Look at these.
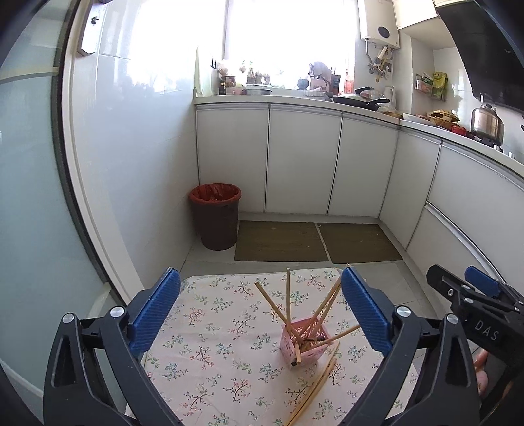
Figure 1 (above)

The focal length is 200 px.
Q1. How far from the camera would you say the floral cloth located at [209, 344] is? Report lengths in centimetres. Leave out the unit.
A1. 37.9

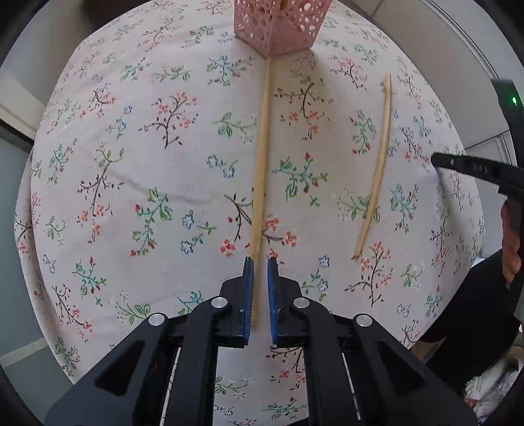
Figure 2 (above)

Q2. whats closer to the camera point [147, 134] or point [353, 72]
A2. point [147, 134]

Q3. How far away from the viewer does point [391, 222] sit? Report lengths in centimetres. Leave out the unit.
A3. 16.0

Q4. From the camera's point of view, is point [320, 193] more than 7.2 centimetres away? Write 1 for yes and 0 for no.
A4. 1

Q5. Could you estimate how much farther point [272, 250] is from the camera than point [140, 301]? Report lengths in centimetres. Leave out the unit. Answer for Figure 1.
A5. 101.5

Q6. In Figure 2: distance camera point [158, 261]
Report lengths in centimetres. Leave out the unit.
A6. 13.1

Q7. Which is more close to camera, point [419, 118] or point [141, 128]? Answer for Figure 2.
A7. point [141, 128]

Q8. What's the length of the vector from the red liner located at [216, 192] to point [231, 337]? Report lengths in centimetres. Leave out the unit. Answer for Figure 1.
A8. 84.5

